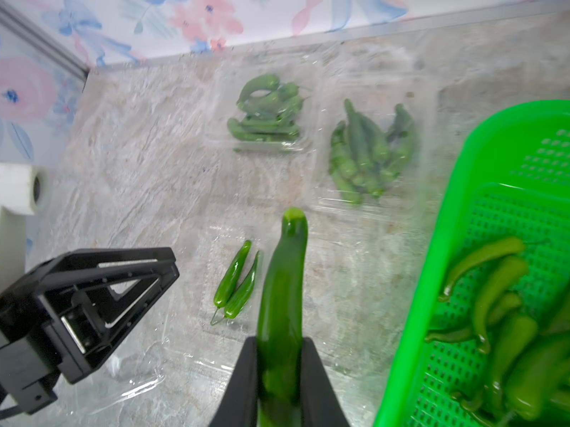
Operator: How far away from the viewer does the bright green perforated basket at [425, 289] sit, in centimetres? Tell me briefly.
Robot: Somewhere near 20.2 cm.
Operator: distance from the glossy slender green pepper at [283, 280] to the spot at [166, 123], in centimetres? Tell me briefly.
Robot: I get 50.5 cm.
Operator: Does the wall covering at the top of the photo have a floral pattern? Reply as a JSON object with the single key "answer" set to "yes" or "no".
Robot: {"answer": "yes"}
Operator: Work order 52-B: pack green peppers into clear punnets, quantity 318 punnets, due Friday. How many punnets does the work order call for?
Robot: The work order calls for 318 punnets.
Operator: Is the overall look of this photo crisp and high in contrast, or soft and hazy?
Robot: The photo looks soft and hazy.
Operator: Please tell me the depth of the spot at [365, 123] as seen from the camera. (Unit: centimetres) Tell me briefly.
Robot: The spot at [365, 123] sits about 32.9 cm away.
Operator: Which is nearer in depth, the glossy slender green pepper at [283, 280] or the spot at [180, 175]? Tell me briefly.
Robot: The glossy slender green pepper at [283, 280] is the nearer one.
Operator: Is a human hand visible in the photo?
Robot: No, there is no human hand in view.
